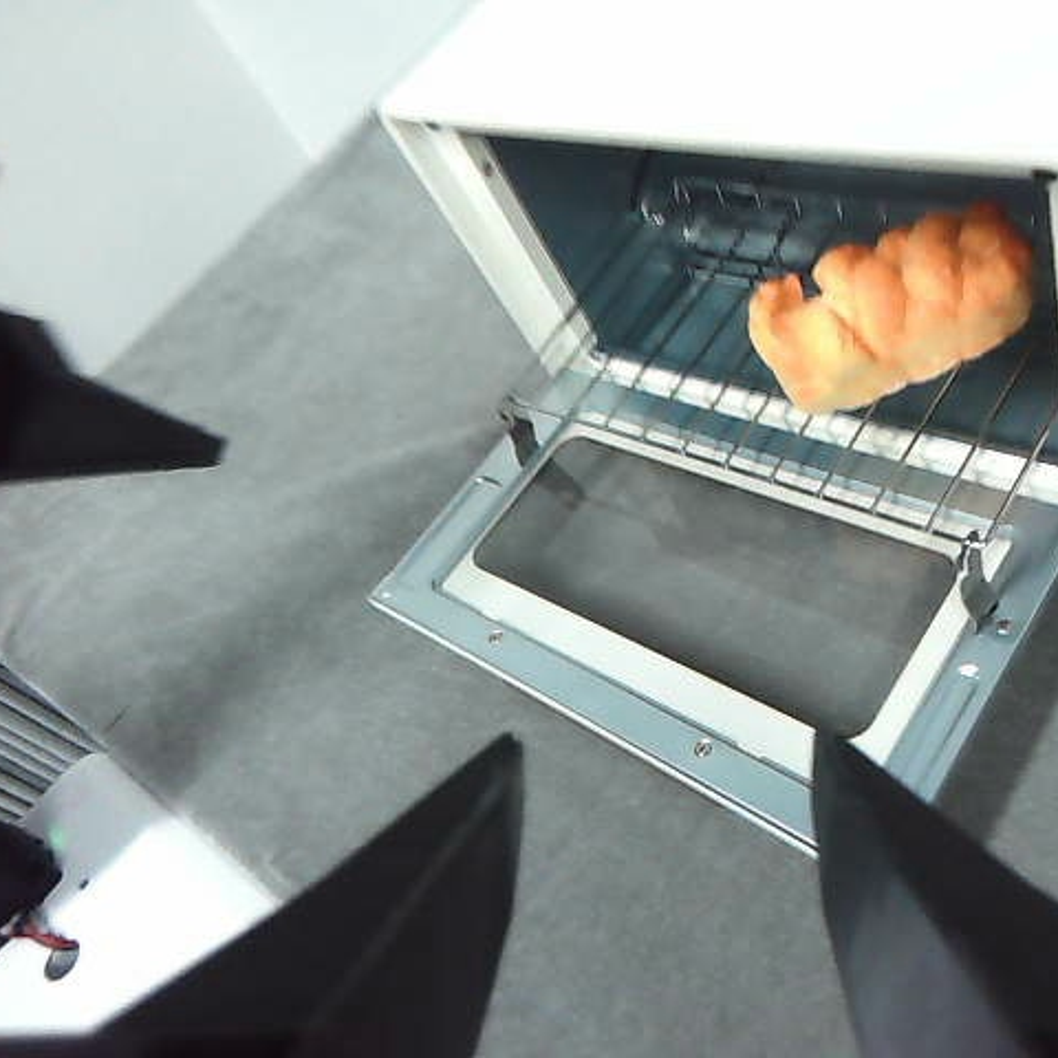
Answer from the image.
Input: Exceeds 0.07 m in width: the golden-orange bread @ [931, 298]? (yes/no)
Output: No.
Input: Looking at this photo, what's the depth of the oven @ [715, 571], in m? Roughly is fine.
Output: 0.48 m.
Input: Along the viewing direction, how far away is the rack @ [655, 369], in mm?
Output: 512 mm.
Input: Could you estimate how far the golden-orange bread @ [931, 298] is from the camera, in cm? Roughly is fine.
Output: 36 cm.
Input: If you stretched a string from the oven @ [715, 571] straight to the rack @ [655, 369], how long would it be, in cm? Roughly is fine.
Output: 11 cm.
